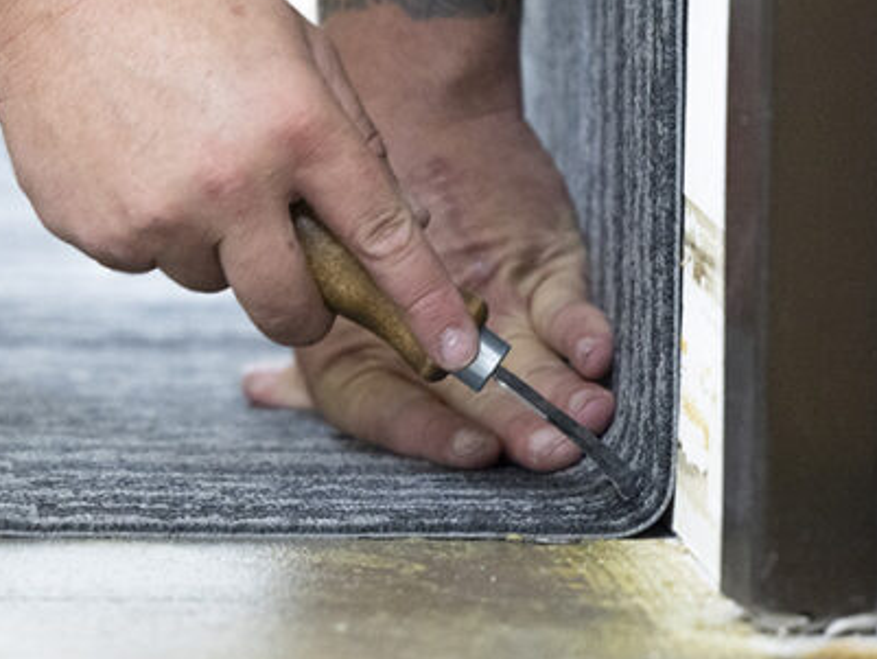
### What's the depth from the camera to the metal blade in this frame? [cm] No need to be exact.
87

